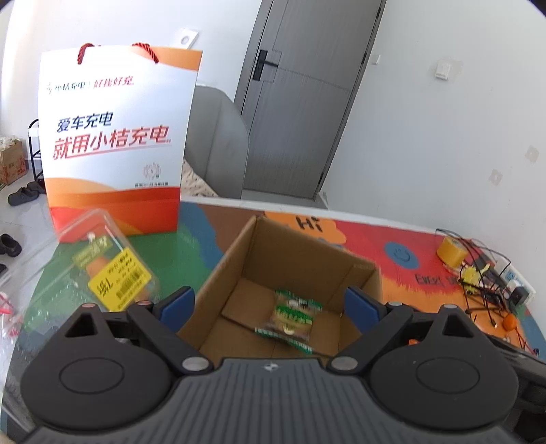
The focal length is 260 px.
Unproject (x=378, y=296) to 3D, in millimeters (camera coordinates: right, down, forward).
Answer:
(108, 68, 233)

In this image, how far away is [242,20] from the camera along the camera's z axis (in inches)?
49.81

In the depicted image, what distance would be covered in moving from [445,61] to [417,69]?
0.226 metres

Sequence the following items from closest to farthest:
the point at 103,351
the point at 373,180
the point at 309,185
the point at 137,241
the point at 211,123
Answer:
1. the point at 103,351
2. the point at 137,241
3. the point at 211,123
4. the point at 373,180
5. the point at 309,185

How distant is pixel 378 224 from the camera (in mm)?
593

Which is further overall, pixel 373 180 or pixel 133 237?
pixel 373 180

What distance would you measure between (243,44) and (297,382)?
1854 millimetres

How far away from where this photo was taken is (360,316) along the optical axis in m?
0.120

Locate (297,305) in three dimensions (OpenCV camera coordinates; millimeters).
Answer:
(31, 90, 288)

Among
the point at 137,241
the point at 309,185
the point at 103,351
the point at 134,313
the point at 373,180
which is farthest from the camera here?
the point at 309,185

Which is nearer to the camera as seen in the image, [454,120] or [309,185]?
[454,120]

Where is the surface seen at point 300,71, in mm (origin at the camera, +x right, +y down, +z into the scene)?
(214, -1130, 1560)

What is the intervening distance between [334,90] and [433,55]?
865mm

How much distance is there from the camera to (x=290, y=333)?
0.829 ft

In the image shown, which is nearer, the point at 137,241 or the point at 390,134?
the point at 137,241

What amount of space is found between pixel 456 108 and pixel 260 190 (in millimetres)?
1607

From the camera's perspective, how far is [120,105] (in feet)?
0.753

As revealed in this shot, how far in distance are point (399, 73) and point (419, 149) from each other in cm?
57.2

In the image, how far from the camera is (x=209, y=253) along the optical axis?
36.6 centimetres

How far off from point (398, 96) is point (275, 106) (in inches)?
34.53

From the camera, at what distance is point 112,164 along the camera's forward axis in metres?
0.268

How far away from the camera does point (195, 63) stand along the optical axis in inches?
9.51

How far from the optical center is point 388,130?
1.357 meters
